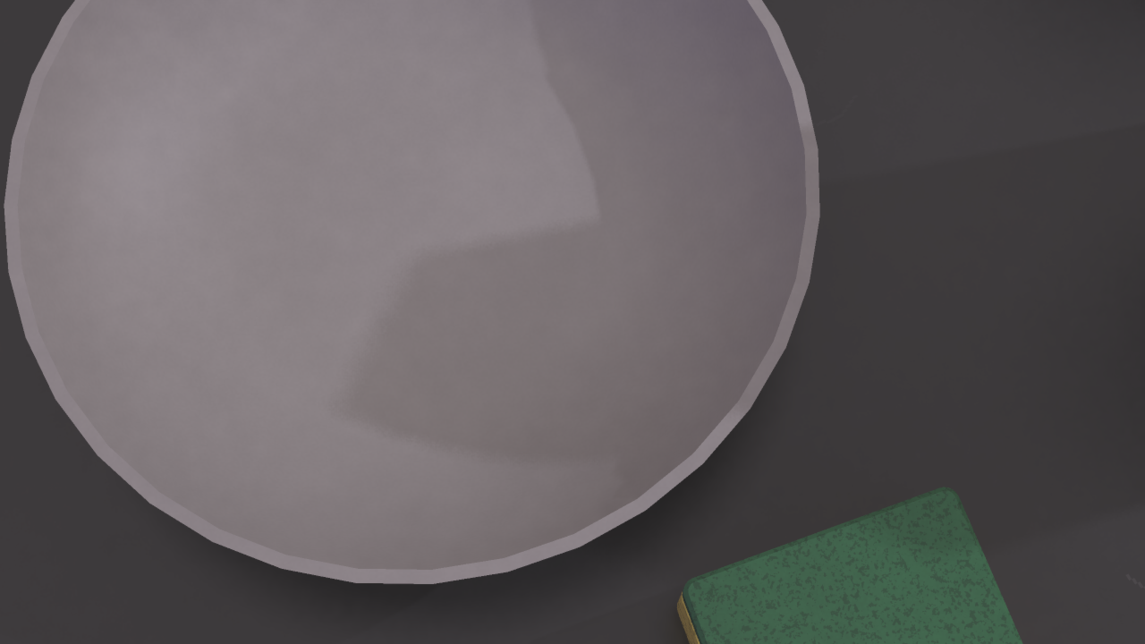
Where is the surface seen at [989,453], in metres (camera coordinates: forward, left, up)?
(0.400, -0.099, -0.031)

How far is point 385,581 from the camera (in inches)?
13.88

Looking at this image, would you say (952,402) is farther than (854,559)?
Yes

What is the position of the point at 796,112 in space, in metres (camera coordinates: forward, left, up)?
(0.383, -0.051, 0.047)

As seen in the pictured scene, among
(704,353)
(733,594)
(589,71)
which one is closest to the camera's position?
(733,594)

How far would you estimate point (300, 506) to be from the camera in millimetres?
376

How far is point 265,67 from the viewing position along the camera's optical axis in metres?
0.421

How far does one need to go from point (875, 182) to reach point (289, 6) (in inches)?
5.98

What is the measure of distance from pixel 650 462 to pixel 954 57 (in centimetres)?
14.0

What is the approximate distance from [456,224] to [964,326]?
126 millimetres

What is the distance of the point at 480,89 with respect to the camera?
42.3 centimetres

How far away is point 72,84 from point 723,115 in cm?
15.3

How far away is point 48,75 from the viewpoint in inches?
15.24

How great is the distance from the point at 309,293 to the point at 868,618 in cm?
15.2

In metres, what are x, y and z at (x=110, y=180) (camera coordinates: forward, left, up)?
(0.400, 0.109, 0.034)

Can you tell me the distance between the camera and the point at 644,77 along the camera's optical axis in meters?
0.415

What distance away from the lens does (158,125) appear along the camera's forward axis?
1.342ft

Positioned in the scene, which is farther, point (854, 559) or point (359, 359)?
point (359, 359)

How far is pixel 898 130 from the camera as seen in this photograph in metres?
0.424

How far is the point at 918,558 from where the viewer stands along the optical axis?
36.5 cm

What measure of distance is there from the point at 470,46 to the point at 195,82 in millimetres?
69

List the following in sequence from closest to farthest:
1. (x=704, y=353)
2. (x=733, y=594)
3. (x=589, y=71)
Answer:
(x=733, y=594)
(x=704, y=353)
(x=589, y=71)
